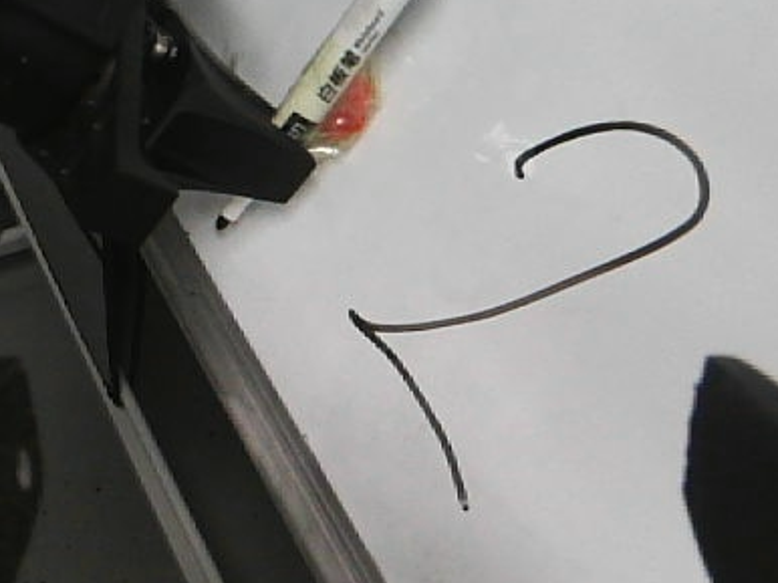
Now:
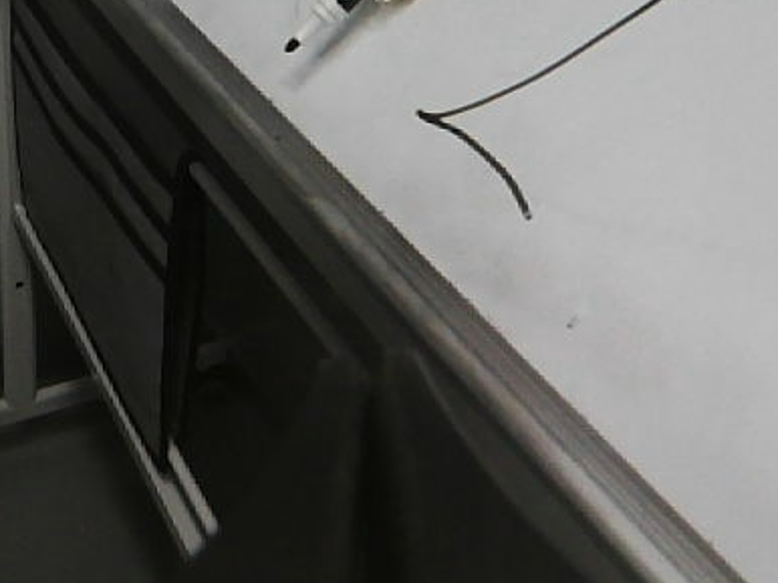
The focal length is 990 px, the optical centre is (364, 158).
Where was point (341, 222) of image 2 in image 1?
[259, 442]
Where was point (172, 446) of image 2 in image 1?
[124, 390]
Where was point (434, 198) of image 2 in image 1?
[363, 440]
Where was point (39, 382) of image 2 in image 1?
[1, 225]
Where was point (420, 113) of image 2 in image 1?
[353, 316]
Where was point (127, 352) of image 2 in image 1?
[75, 292]
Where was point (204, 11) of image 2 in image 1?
hidden
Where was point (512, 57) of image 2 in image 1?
[462, 275]
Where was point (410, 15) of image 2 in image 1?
[345, 171]
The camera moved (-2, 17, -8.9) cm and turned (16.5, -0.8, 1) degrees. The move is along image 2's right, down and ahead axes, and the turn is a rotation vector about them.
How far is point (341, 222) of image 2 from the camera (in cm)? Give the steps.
Match in image 1: (259, 442)
Lens distortion: small
With the camera's turn undone = (259, 442) rotated by (-16.5, 0.8, -1) degrees = (268, 790)
Parallax in y = 790 − 222 = 568 px
Pixels from centre = 790 − 158 = 632 px
Depth = (focal length × move down − pixels from centre × move ahead) / parallax = (990 × 17 − 632 × (-8.9)) / 568 = (16830 − (-5624.8)) / 568 = 22454.8 / 568 = 39.5 cm
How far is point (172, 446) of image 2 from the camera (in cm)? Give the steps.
Match in image 1: (124, 390)
Lens distortion: small
With the camera's turn undone = (124, 390) rotated by (-16.5, 0.8, -1) degrees = (118, 726)
Parallax in y = 726 − 446 = 280 px
Pixels from centre = 726 − 158 = 568 px
Depth = (focal length × move down − pixels from centre × move ahead) / parallax = (990 × 17 − 568 × (-8.9)) / 280 = (16830 − (-5055.2)) / 280 = 21885.2 / 280 = 78.2 cm
